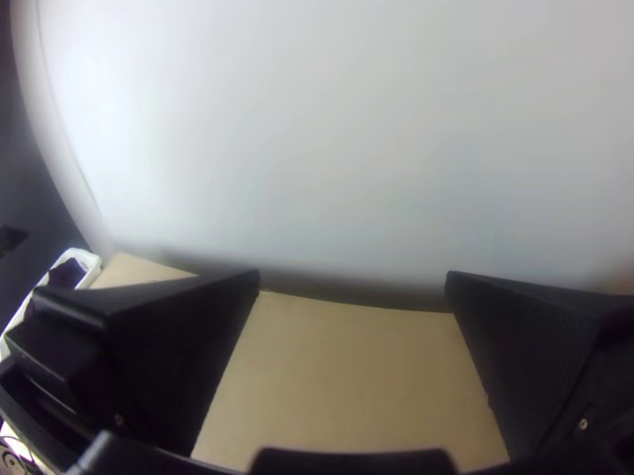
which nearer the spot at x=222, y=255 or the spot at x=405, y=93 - the spot at x=405, y=93
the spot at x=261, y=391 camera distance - 410 millimetres
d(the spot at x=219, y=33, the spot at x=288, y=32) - 127 millimetres
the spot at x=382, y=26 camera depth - 305 millimetres
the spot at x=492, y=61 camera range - 283 millimetres
